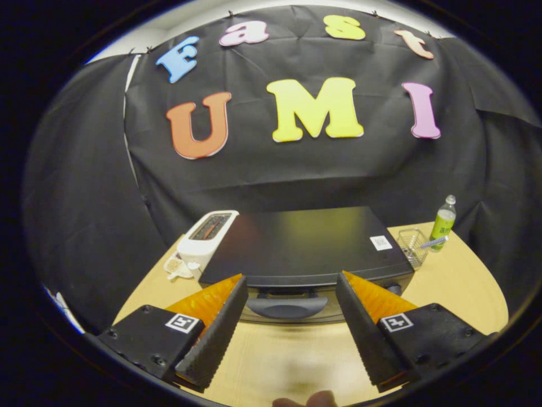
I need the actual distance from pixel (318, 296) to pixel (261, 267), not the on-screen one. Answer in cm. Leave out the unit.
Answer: 10.1
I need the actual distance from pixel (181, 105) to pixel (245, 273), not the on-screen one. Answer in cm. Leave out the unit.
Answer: 85.7
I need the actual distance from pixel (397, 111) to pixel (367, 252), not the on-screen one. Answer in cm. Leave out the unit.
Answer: 68.8
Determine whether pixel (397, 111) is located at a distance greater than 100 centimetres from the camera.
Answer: nope
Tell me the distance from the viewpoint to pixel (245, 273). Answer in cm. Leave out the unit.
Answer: 25.6
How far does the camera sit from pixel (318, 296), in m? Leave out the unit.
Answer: 0.219
